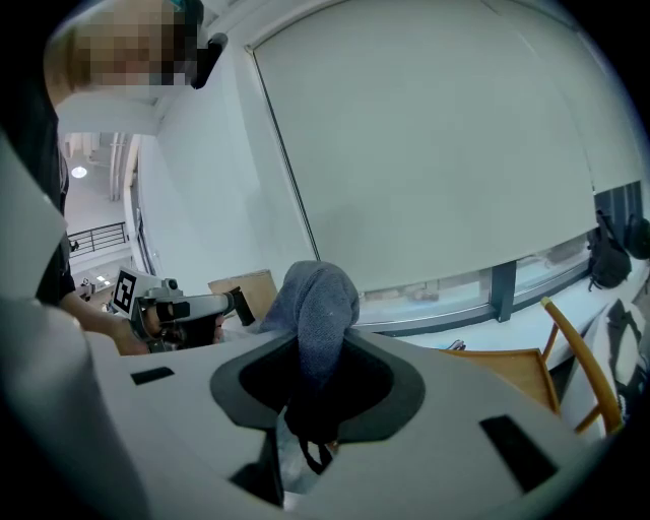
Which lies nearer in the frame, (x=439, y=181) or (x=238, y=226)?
(x=439, y=181)

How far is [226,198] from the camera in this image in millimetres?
610

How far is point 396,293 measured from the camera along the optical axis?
105.5 cm

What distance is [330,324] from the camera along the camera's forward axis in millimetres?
89

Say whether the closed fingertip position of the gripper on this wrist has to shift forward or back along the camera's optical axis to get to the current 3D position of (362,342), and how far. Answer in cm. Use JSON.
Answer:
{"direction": "back", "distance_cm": 2.9}

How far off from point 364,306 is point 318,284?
1172 mm

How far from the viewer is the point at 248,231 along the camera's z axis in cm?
59.5

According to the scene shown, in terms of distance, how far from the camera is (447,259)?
0.531m

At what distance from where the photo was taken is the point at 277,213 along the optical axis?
574 mm

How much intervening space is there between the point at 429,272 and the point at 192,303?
0.739m

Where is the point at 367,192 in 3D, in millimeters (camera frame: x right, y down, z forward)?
(175, -256, 594)

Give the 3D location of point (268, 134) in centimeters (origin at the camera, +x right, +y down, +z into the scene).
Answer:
(-27.8, -59.0, 61.1)

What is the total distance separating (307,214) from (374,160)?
383mm

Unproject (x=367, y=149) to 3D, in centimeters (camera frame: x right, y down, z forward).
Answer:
(17.5, -43.3, 54.8)

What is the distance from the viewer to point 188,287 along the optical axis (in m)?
1.029

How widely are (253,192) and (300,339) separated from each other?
0.595 m

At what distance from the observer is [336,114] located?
0.544 m

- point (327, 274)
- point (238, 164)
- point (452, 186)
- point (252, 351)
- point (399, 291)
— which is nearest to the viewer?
point (252, 351)

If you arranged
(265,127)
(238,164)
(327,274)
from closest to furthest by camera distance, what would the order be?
(327,274), (238,164), (265,127)

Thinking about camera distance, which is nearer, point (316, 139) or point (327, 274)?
point (327, 274)

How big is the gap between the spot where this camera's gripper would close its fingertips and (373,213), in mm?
585

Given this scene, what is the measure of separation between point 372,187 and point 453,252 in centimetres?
43.2

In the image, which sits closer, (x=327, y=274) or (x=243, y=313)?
(x=327, y=274)

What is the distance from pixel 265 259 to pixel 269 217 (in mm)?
170

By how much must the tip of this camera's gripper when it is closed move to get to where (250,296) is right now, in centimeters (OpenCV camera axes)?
(-35.2, 14.9, 56.8)

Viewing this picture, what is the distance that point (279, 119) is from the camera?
0.637 metres

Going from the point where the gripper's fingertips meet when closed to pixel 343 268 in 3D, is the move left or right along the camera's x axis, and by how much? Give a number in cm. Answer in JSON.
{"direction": "right", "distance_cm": 9.6}
